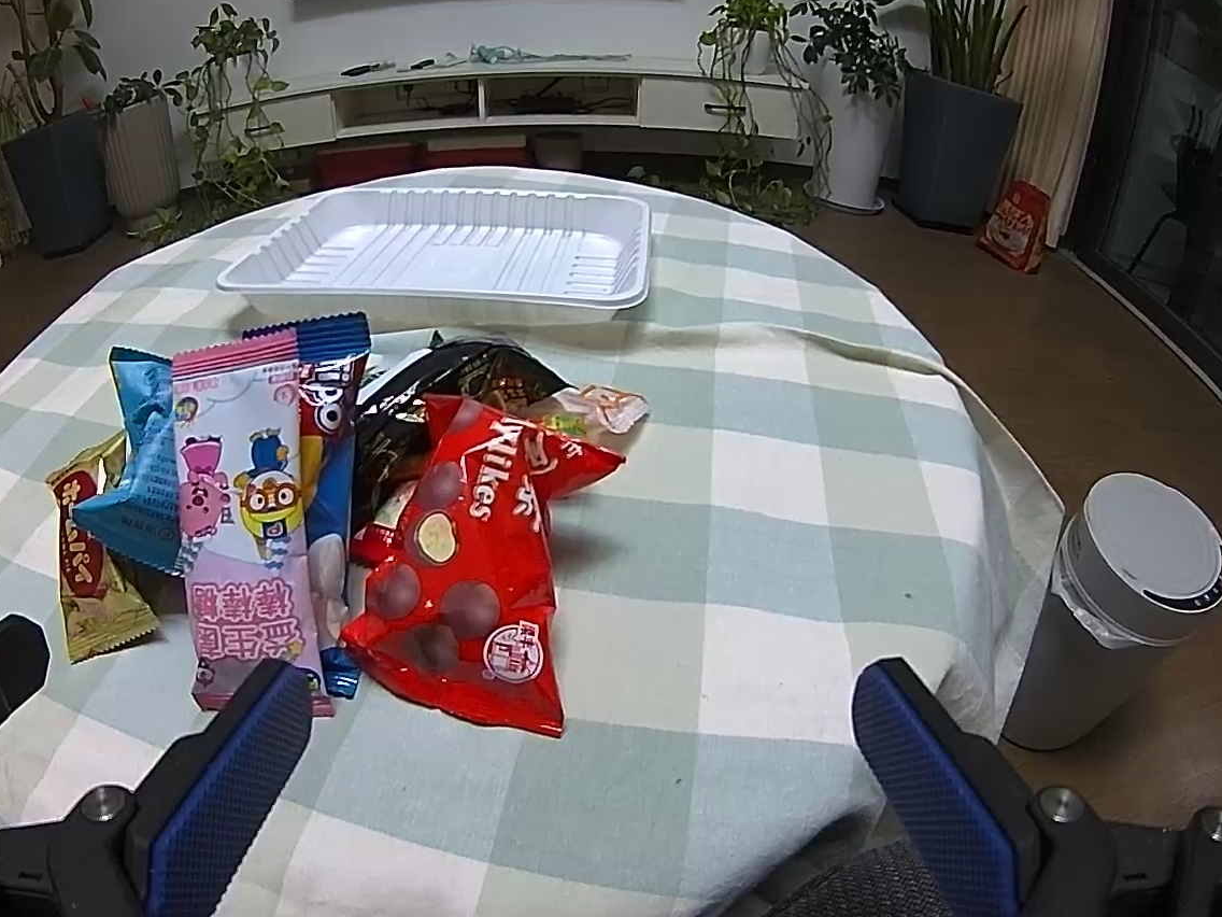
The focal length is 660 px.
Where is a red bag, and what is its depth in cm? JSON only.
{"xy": [449, 630], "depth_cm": 19.0}
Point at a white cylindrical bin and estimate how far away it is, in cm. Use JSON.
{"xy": [1142, 562], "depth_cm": 44.6}
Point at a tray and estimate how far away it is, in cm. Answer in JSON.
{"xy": [418, 255], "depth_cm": 46.9}
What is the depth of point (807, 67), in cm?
179.1
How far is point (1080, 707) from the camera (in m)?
0.54
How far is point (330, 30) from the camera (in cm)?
177.7
